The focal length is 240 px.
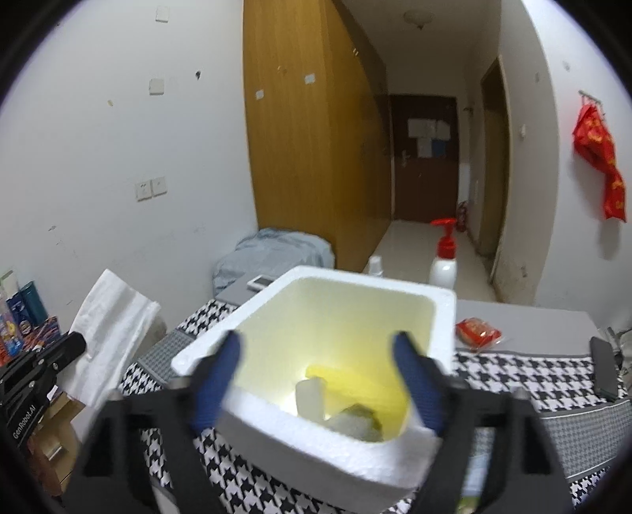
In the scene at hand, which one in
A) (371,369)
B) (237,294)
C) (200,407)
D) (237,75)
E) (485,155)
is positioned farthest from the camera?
(485,155)

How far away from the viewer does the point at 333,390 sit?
252 mm

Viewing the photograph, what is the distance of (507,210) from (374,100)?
172.1cm

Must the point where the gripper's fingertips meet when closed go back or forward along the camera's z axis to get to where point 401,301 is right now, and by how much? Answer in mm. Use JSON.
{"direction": "forward", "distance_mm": 81}

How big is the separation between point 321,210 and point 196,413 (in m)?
1.427

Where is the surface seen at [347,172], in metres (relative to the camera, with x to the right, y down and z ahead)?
(0.203, -0.651, 1.530)

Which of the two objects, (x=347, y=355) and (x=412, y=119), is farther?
(x=412, y=119)

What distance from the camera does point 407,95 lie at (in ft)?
8.967

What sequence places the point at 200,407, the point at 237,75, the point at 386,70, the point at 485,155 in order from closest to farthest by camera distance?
the point at 200,407 < the point at 237,75 < the point at 485,155 < the point at 386,70

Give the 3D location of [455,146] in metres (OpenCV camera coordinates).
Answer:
(2.027, -1.788, 2.790)

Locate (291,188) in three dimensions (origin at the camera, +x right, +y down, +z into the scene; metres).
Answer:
(-0.158, -0.504, 1.443)

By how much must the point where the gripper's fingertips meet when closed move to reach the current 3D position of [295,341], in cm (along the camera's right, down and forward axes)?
(-2.5, 4.3, 13.0)

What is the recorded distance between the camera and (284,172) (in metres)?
1.417

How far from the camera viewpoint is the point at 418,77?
251.1 centimetres

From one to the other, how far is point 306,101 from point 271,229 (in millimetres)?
878

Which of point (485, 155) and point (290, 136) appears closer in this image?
point (290, 136)

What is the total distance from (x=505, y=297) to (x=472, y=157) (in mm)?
2226

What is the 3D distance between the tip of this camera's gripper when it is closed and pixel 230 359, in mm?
52

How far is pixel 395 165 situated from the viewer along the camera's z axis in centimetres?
331.4

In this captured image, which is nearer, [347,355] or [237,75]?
[347,355]

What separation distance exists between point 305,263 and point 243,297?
2.574ft

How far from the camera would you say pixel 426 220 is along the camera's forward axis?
3472 mm

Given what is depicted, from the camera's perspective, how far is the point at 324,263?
1418mm

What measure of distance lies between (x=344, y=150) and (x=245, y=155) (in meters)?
0.650

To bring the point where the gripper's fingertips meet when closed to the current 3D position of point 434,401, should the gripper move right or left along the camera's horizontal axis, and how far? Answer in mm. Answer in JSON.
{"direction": "right", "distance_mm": 38}

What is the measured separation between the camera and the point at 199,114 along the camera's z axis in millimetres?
1010

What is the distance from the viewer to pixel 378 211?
2625 millimetres
